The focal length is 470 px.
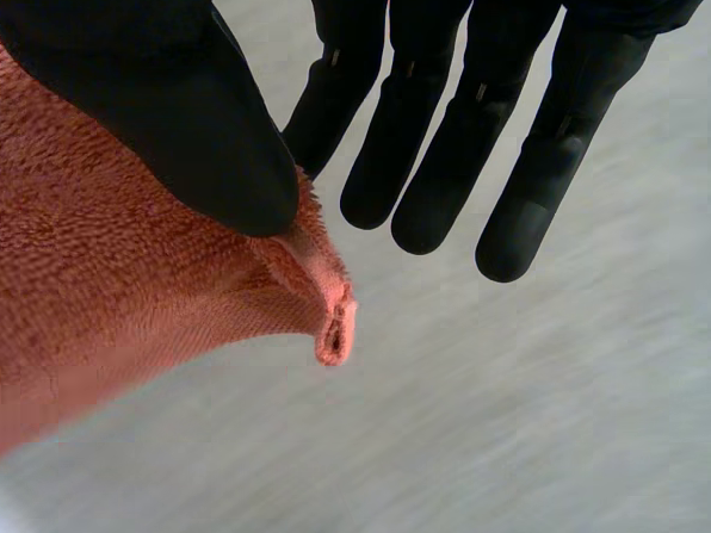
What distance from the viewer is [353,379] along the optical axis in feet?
1.903

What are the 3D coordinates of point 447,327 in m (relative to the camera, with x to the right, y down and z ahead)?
(0.118, 0.077, 0.598)

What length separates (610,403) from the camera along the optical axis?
0.646 m

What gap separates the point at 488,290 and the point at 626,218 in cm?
22.4

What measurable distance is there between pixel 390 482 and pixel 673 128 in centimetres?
61.3

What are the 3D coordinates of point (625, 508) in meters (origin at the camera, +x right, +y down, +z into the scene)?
(0.385, 0.346, 0.659)

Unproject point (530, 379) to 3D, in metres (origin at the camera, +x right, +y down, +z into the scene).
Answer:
(0.233, 0.151, 0.622)

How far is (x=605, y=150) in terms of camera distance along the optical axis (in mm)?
623

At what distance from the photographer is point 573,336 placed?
2.068ft

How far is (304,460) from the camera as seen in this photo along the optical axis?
575 millimetres

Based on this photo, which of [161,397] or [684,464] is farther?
[684,464]

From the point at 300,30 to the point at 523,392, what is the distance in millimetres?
533

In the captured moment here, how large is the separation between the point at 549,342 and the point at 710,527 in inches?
15.62

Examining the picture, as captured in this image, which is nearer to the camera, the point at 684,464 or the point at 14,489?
the point at 14,489

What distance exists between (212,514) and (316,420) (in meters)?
0.165

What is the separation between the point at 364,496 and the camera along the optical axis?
0.591 m

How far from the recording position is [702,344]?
2.191 ft

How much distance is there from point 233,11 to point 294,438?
50.4cm

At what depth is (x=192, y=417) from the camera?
0.549 m

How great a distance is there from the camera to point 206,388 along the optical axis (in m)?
0.549
